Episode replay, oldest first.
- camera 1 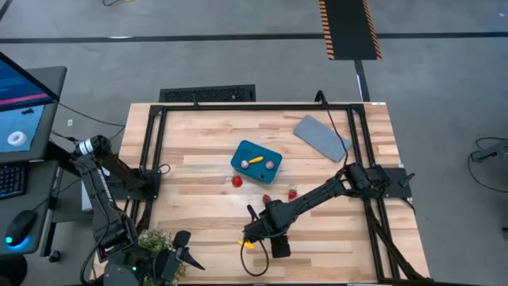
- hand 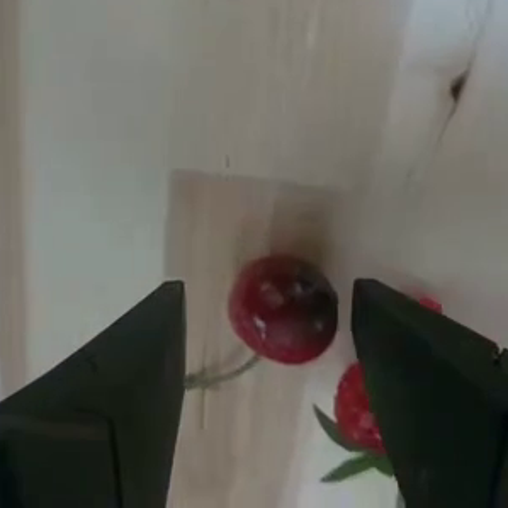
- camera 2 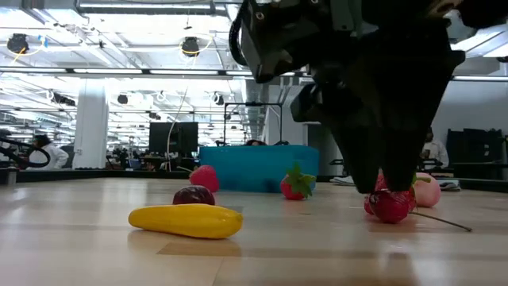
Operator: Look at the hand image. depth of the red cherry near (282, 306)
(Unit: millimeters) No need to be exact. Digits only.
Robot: 114
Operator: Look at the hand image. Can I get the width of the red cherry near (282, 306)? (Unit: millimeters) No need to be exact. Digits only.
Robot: 24
